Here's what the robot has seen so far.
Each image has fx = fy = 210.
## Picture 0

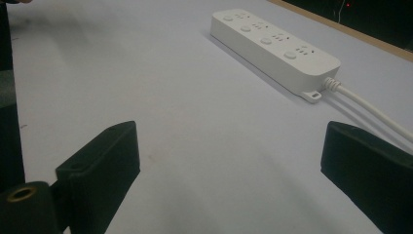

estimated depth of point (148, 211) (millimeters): 147
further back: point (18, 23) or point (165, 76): point (18, 23)
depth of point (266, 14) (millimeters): 446
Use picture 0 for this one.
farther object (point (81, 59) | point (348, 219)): point (81, 59)
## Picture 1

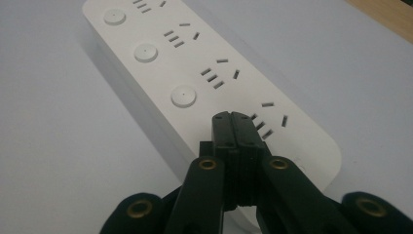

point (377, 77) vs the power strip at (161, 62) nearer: power strip at (161, 62)
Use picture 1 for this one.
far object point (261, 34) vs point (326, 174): point (261, 34)
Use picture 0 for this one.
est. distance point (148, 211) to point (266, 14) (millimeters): 445
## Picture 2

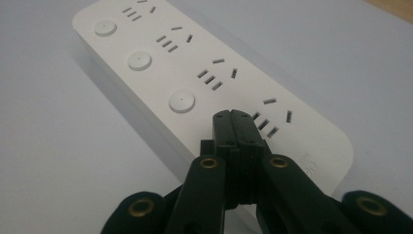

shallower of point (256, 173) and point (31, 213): point (256, 173)
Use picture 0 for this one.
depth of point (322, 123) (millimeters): 224
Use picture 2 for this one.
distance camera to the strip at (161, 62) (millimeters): 136
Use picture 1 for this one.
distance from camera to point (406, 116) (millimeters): 168
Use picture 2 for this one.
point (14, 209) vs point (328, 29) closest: point (14, 209)
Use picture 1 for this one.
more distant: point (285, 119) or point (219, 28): point (219, 28)
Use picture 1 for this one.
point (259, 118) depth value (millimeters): 122
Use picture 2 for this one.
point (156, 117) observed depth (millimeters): 122
